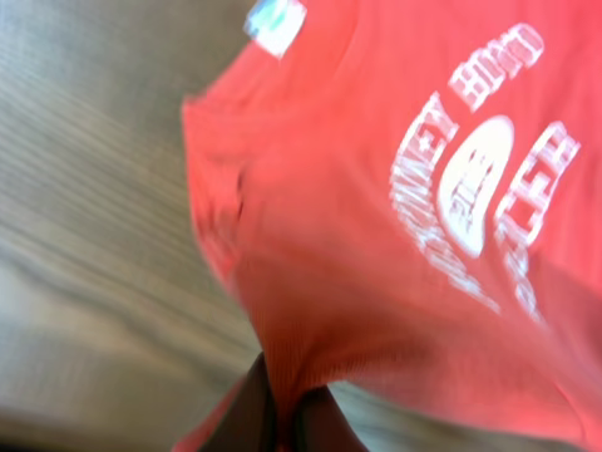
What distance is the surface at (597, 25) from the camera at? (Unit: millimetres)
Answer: 392
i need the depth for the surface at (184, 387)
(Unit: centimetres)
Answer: 31.6
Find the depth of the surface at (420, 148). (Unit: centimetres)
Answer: 33.8
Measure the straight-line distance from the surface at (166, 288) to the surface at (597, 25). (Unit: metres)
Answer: 0.458
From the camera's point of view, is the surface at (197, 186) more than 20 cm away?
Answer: yep
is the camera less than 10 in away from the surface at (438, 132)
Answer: nope
